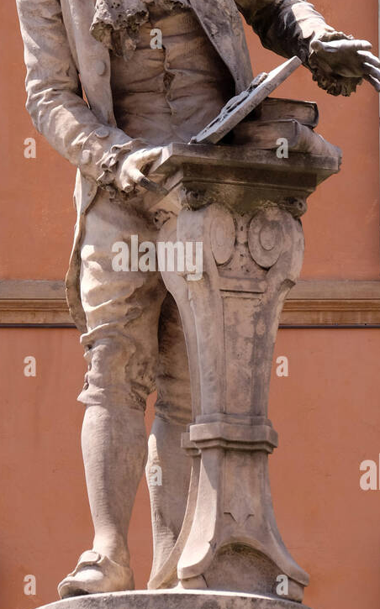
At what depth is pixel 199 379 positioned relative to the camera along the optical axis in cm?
754

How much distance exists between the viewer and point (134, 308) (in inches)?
306

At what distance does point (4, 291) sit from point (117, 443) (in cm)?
652

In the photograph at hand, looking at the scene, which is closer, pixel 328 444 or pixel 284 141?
pixel 284 141

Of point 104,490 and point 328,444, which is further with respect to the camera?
point 328,444

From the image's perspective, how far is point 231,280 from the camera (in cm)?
760

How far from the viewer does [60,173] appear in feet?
46.8

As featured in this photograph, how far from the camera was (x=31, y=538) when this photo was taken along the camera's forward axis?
13.8 meters

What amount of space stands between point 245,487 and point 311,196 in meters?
6.72

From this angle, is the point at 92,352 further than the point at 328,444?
No

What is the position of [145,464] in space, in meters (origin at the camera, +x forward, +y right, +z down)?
(7.84, -0.12, 0.45)

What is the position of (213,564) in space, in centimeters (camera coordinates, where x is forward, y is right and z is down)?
(737, 6, 68)

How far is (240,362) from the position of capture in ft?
24.8

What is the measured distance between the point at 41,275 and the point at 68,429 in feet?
2.73

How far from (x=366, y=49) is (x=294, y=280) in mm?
688

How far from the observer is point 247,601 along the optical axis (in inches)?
286

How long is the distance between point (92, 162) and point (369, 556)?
247 inches

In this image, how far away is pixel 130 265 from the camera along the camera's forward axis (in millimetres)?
7768

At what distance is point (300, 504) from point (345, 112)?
2056 millimetres

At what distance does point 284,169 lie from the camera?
7651 mm

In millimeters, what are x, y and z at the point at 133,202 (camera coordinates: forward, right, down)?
(7811, -157, -282)
